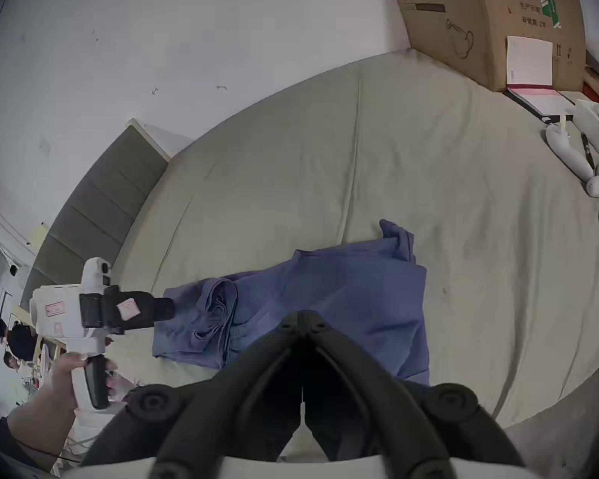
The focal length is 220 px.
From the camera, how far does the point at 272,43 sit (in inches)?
26.63

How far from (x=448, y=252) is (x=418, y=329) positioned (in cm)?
10.7

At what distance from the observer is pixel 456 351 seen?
16.4 cm

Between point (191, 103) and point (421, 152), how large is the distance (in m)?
1.13

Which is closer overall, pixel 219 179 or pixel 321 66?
pixel 219 179

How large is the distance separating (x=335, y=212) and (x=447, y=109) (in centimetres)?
35.1

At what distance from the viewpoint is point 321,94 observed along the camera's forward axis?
0.62 m

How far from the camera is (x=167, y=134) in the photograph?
3.400 feet

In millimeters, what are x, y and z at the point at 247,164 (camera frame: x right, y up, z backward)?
(-143, 204, -550)

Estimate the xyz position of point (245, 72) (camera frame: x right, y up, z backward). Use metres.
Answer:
(-0.256, 0.780, -0.787)

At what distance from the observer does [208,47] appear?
0.66 metres

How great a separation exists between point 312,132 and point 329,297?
0.42 meters

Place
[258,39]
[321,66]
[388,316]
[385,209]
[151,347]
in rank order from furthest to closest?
[321,66] > [258,39] > [151,347] > [385,209] > [388,316]

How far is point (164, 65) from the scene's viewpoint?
2.266ft

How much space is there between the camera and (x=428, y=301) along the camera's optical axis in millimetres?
207

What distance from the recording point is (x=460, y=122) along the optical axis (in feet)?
0.99

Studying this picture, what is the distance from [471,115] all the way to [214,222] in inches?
24.17

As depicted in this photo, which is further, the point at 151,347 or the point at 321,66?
the point at 321,66

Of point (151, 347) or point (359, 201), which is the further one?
point (151, 347)

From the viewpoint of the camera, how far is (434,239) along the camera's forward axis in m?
0.24

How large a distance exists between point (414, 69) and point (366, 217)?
0.61 metres

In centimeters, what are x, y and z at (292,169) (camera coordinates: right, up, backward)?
(-1.5, 14.7, -43.9)

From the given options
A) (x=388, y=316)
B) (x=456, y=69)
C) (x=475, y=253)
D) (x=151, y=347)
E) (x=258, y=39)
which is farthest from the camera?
(x=258, y=39)
